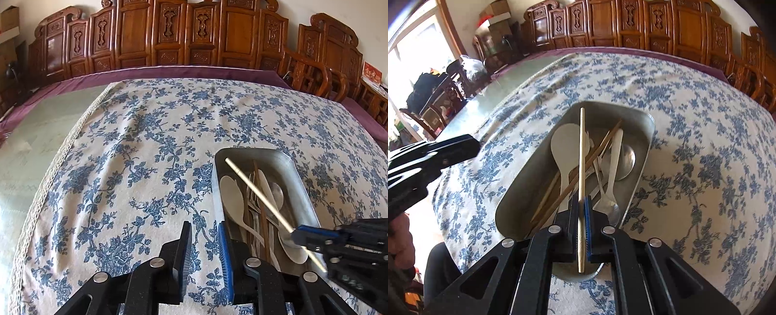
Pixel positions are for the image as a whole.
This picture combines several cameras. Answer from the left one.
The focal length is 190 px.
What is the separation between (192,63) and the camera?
115.9 centimetres

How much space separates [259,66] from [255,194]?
1192 millimetres

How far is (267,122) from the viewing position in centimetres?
43.6

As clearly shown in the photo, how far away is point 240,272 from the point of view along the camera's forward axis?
6.7 cm

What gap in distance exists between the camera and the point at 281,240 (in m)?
0.21

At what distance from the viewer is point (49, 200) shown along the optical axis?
25.2cm

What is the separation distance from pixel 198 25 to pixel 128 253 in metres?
1.30

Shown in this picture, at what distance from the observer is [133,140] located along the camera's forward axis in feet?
1.18

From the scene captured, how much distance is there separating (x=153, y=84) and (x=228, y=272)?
2.004 feet

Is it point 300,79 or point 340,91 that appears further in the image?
point 300,79

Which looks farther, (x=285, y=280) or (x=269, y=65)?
(x=269, y=65)

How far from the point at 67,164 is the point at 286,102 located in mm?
635

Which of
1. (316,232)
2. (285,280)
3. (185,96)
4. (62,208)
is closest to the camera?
(285,280)

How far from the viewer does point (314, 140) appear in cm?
39.2

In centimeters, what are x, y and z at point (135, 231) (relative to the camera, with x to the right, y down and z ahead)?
(-8.0, 9.7, 22.7)

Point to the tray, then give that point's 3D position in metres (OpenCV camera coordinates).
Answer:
(293, 187), at (0.148, 0.042, 0.246)

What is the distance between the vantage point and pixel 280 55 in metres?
1.09

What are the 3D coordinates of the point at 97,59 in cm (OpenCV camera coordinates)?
(-70.7, -74.5, 110.4)
